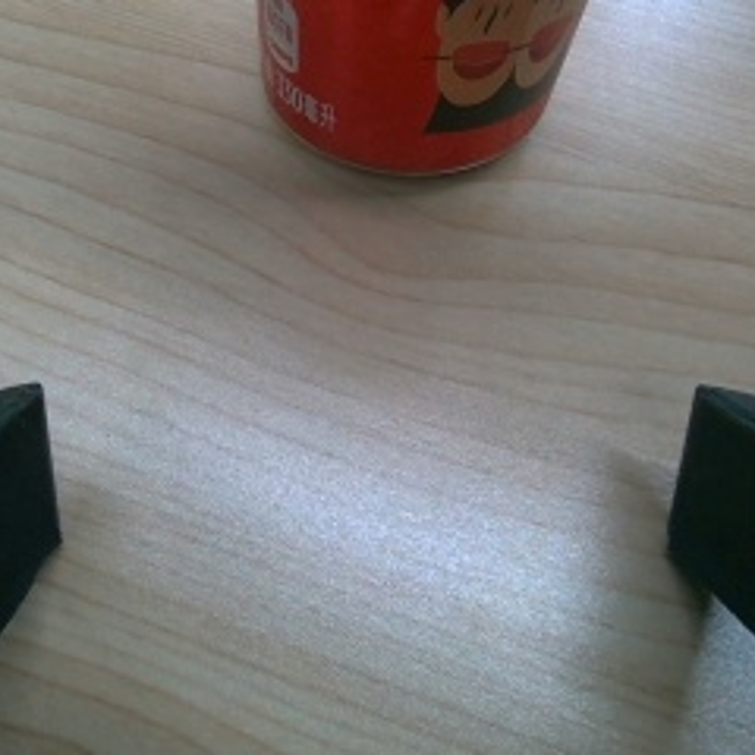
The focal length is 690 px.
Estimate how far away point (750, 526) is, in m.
0.074
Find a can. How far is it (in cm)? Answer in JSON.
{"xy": [413, 80], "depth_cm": 10.7}
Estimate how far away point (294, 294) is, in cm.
11.8
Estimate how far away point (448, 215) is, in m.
0.126
